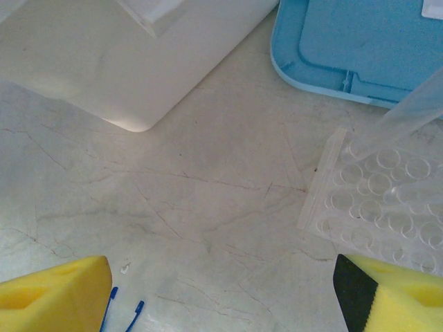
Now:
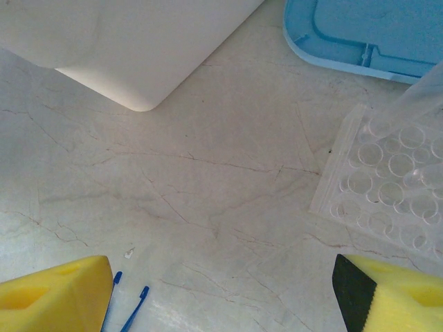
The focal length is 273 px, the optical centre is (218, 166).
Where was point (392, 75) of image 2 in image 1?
[371, 100]
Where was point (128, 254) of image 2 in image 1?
[124, 269]
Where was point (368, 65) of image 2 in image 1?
[349, 90]
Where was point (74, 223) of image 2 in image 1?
[71, 240]
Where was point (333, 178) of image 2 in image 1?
[318, 196]
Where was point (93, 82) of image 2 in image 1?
[93, 108]
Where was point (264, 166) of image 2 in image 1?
[254, 184]
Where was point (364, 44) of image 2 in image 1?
[345, 71]
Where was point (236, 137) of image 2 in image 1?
[227, 157]
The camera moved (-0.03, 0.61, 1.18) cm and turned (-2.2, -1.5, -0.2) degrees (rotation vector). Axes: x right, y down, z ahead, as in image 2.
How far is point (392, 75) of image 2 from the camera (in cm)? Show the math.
Match in image 1: (371, 100)
Lens distortion: small
Without the rotation = (371, 100) rotated by (2.2, 1.5, 0.2) degrees = (382, 88)
Disparity in y = 88 - 75 = 13 px
Pixels from centre = 88 - 166 = -78 px
Depth = (focal length * move down - pixels from centre * move ahead) / disparity = (273 * 0.61 - (-78) * 1.18) / 13 = (166.53 - (-92.04)) / 13 = 258.57 / 13 = 19.9 cm
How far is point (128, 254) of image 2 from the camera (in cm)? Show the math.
Match in image 1: (124, 269)
Lens distortion: small
Without the rotation = (124, 269) rotated by (2.2, 1.5, 0.2) degrees = (133, 256)
Disparity in x = 133 - 128 = 5 px, too small to triangulate
Depth ~ 21.8 cm
